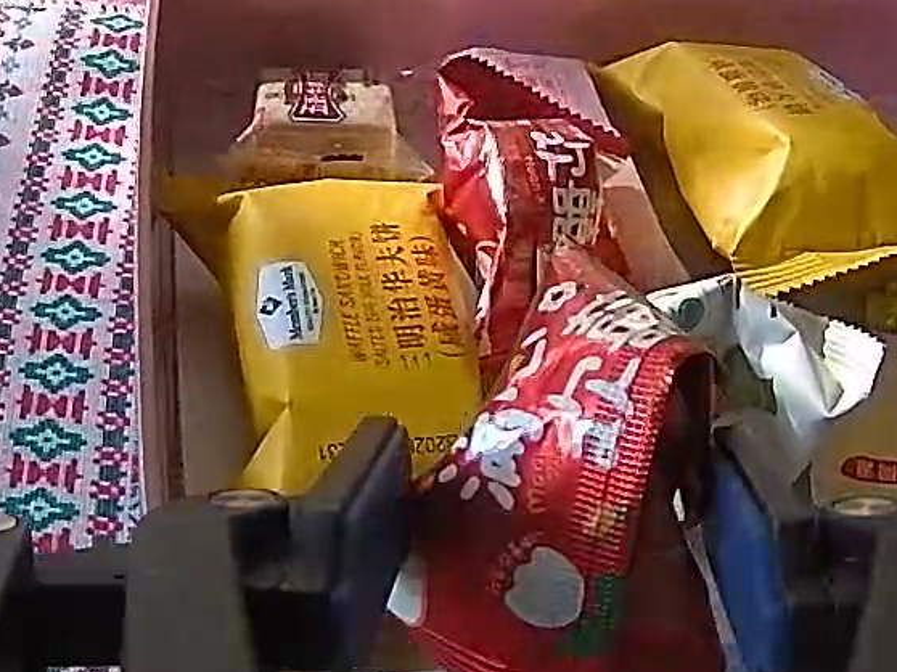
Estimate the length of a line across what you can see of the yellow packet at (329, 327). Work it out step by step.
Physical size ≈ 4.6 cm
Edge pixels: (236, 339), (470, 311)
Size in the image = √((470 − 236)² + (339 − 311)²) = 236 px
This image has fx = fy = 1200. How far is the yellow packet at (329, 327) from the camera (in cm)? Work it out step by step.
Depth = focal length × physical size ÷ size in the image = 1200 × 4.6 ÷ 236 = 23.4 cm
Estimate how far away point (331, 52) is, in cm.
32.3
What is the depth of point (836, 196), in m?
0.264
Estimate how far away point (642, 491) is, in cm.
13.8
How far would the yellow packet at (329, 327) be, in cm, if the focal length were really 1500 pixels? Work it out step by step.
Depth = focal length × physical size ÷ size in the image = 1500 × 4.6 ÷ 236 = 29.2 cm
